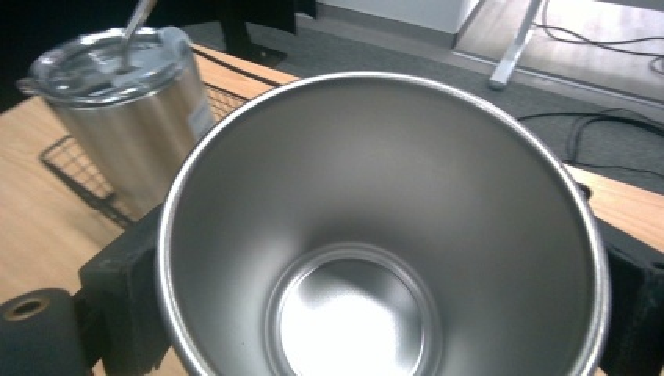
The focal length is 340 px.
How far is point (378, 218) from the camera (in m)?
0.104
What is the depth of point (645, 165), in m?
1.153
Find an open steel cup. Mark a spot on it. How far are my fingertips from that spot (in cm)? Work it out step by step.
Where the fingertips would meet: pixel (358, 207), depth ≈ 11.2 cm
Open steel cup: pixel (376, 235), depth ≈ 10.8 cm
Forward = object depth - fingertip depth = 10.8 - 11.2 = -0.4 cm
Right of the fingertips ≈ 0.5 cm
Down from the fingertips ≈ 0.9 cm
Total distance = √(forward² + right² + down²) = √((-0.4)² + 0.5² + 0.9²) = 1.1 cm
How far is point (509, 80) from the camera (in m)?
1.451
